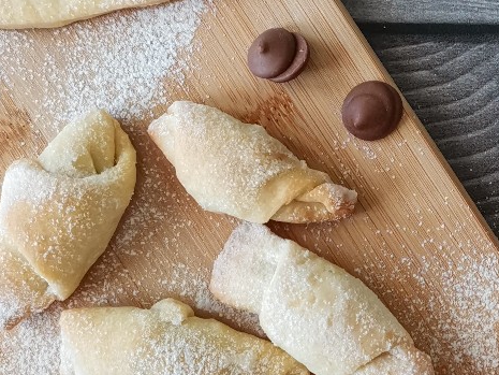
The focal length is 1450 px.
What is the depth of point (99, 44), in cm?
46.2
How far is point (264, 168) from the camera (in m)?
0.442
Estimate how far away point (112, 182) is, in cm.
45.0
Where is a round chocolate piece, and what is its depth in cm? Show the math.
Position in the image: (371, 110)
Endpoints: (349, 131), (394, 89)
Apparent size = sqrt((394 - 349)**2 + (131 - 89)**2) = 62 px
Real size ~ 1.9 cm
Distance = focal length * real size / apparent size = 1450 * 1.9 / 62 = 44.4 cm
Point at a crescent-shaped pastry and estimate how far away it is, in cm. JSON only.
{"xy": [178, 363], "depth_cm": 44.7}
